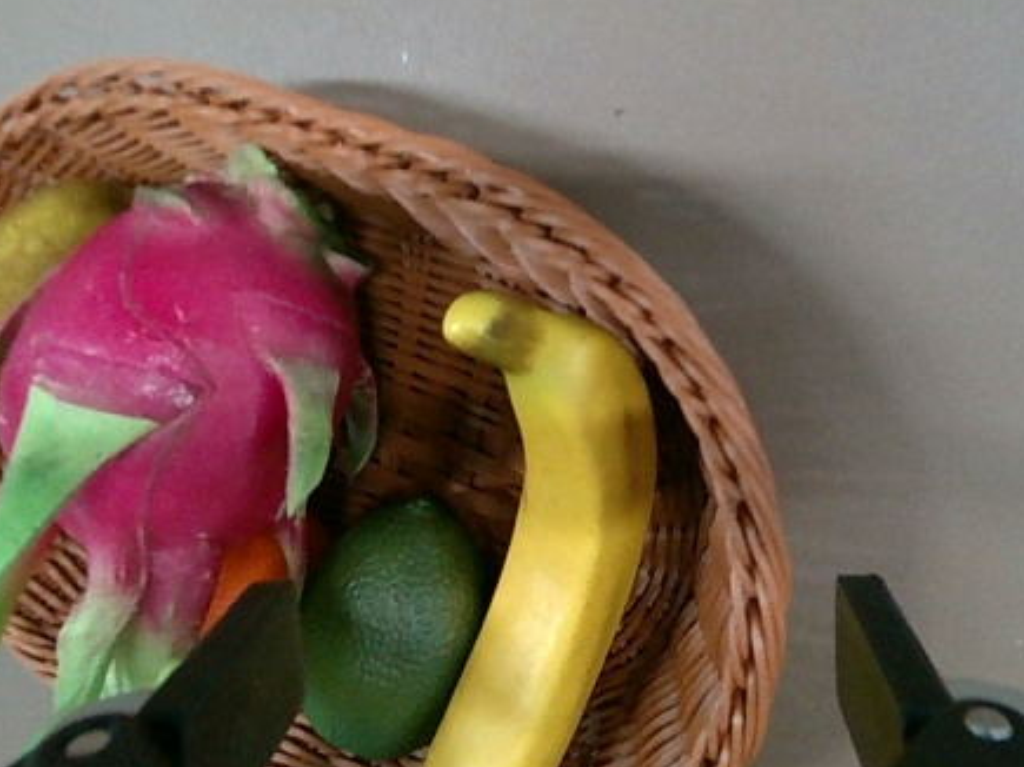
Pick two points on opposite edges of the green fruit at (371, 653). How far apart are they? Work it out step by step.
Real size ≈ 8.2 cm
Edge pixels: (332, 744), (437, 502)
Size in pixels = √((437 − 332)² + (744 − 502)²) = 264 px
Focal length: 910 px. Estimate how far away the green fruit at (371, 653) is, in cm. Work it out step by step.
Distance from the camera = focal length × real size ÷ size in pixels = 910 × 8.2 ÷ 264 = 28.3 cm
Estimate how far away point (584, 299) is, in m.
0.27
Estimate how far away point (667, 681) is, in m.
0.29
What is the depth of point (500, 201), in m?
0.26
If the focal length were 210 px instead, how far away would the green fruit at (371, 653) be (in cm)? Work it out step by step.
Distance from the camera = focal length × real size ÷ size in pixels = 210 × 8.2 ÷ 264 = 6.5 cm
